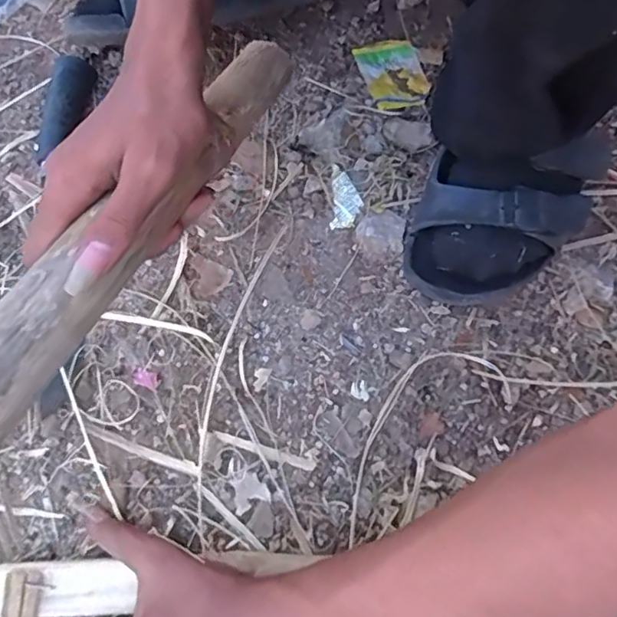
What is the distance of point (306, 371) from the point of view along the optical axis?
41.7 centimetres

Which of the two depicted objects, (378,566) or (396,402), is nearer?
(378,566)

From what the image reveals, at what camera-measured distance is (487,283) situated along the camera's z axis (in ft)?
1.37

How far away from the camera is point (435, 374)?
0.43 m

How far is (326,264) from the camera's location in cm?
44.3

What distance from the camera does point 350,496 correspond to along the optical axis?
391 millimetres

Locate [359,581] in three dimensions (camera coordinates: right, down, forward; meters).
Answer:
(0.022, 0.126, 0.285)

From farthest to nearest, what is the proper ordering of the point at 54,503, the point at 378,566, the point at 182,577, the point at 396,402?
the point at 396,402 > the point at 54,503 > the point at 182,577 > the point at 378,566

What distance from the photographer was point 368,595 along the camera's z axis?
0.28m

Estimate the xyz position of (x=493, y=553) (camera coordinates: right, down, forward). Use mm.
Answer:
(76, 100, 258)

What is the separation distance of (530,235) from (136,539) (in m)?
0.33

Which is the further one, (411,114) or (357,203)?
(411,114)

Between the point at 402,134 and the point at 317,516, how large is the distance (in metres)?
0.31

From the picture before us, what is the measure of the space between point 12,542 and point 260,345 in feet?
0.67

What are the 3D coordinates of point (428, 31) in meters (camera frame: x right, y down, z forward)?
(0.114, -0.267, 0.523)

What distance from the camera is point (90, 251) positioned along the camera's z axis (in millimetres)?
246

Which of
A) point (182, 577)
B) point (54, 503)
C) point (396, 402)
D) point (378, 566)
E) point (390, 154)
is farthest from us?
point (390, 154)

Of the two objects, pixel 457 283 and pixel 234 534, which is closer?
pixel 234 534

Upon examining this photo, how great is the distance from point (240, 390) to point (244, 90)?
0.21 metres

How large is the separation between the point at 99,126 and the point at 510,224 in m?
0.29

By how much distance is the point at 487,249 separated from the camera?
41.7 cm

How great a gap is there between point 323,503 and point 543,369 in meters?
0.19

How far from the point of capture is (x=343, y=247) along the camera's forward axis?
0.45 m
